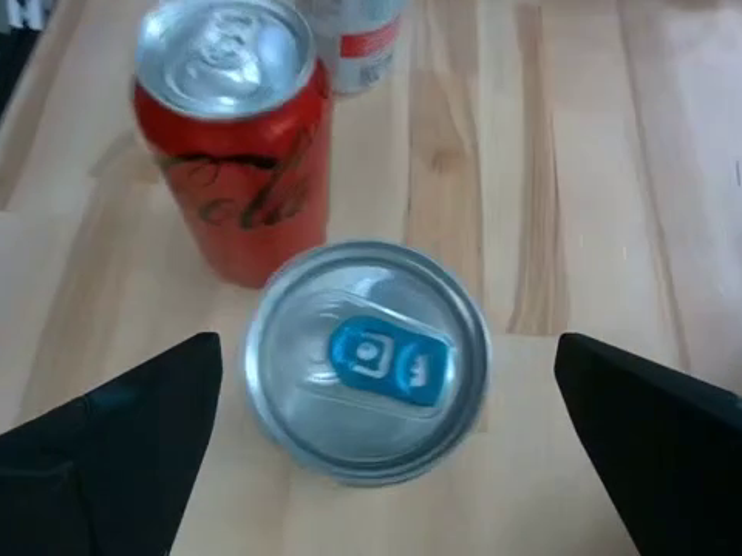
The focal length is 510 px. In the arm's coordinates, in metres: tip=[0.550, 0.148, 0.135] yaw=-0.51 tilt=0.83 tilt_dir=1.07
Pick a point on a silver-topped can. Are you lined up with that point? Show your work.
Silver-topped can: at (368, 345)
Spot straight below the gripper: (402, 360)
Error right in the picture ≈ -0.008 m
Error up in the picture ≈ 0.001 m
Picture right, in the arm's axes = (cos(yaw), sin(yaw)) = (cos(-0.51), sin(-0.51)) = (0.873, -0.488)
Picture up, in the arm's axes = (-sin(yaw), cos(yaw)) = (0.488, 0.873)
Move = error right × picture right + error up × picture up = -0.008 × (0.873, -0.488) + 0.001 × (0.488, 0.873) = (-0.006, 0.005) m
Target = tip + move = (0.550, 0.148) + (-0.006, 0.005) = (0.544, 0.153) m
Length of the move = √((-0.006)² + 0.005²) = 0.008 m
Lined up (within 0.02 m)? 0.008 < 0.02, so yes
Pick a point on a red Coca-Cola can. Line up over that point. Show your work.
Red Coca-Cola can: at (231, 84)
Spot straight below the gripper: (402, 360)
Error right in the picture ≈ -0.047 m
Error up in the picture ≈ 0.082 m
Picture right, in the arm's axes = (cos(yaw), sin(yaw)) = (cos(-0.51), sin(-0.51)) = (0.873, -0.488)
Picture up, in the arm's axes = (-sin(yaw), cos(yaw)) = (0.488, 0.873)
Move = error right × picture right + error up × picture up = -0.047 × (0.873, -0.488) + 0.082 × (0.488, 0.873) = (-0.001, 0.095) m
Target = tip + move = (0.550, 0.148) + (-0.001, 0.095) = (0.549, 0.243) m
Length of the move = √((-0.001)² + 0.095²) = 0.095 m
Lined up to begin with (within 0.02 m)? 0.095 ≥ 0.02, so no
